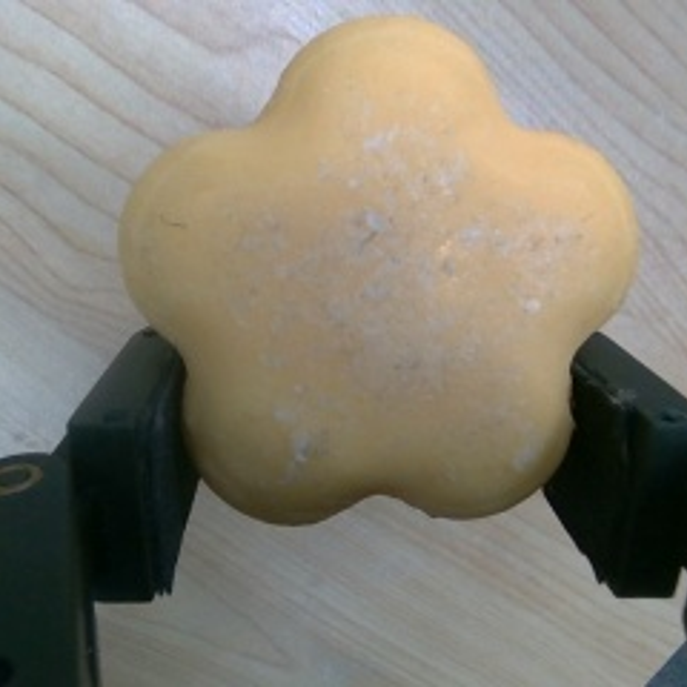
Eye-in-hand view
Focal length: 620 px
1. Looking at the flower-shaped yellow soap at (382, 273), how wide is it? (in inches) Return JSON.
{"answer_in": 2.4}
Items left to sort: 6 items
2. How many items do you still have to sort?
I still have 6 items to sort.
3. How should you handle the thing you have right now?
Hold it firmly but gently by its sides so it doesn't slip or get marked.
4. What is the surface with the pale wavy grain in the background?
A light wood-grain surface
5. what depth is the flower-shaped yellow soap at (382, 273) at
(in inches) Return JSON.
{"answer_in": 2.7}
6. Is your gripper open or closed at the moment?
Your question has a clear answer: my gripper is closed around an object, with its jaws held apart by it.
